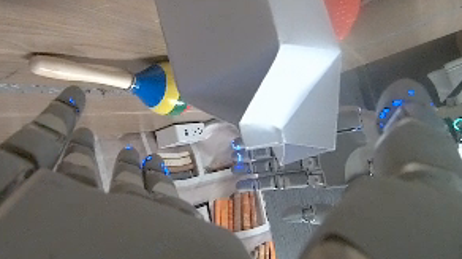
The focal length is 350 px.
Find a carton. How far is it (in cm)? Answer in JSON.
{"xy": [246, 18], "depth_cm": 18.5}
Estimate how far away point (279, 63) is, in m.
0.182
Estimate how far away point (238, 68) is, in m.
0.188
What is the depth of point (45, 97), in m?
0.408
